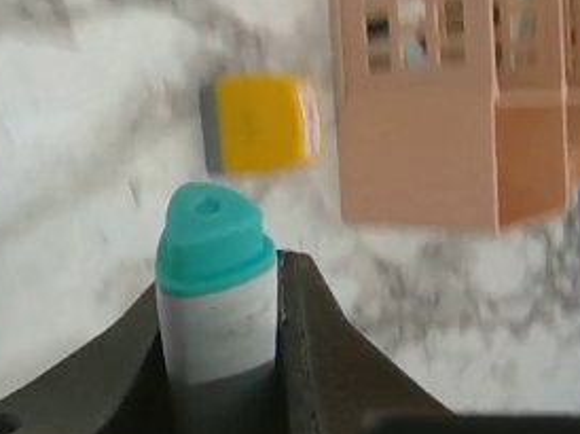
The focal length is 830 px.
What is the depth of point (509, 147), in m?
0.449
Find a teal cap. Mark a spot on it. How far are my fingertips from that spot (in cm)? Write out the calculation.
Where the fingertips would meet: at (240, 271), depth: about 14.9 cm
Teal cap: at (214, 242), depth: about 8.6 cm
Ahead = object depth - fingertip depth = 8.6 - 14.9 = -6.3 cm
Right of the fingertips: about 0.0 cm
Down from the fingertips: about -1.1 cm
Distance = sqrt(ahead^2 + right^2 + down^2) = sqrt((-6.3)^2 + 0.0^2 + (-1.1)^2) = 6.4 cm
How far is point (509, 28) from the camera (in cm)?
45.1
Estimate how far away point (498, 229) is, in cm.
38.0
